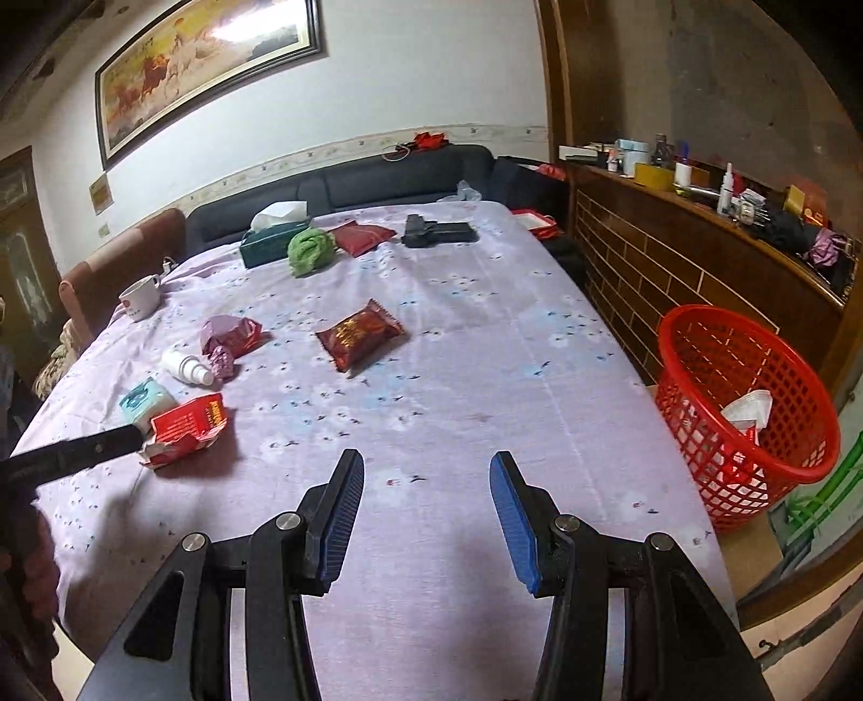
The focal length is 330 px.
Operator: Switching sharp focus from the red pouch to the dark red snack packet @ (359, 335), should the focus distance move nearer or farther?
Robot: Nearer.
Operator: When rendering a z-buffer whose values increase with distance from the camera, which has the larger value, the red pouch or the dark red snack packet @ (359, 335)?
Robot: The red pouch.
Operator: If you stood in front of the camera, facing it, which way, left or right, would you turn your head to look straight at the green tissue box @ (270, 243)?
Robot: Right.
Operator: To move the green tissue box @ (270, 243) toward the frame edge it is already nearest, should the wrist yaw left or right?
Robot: Right.
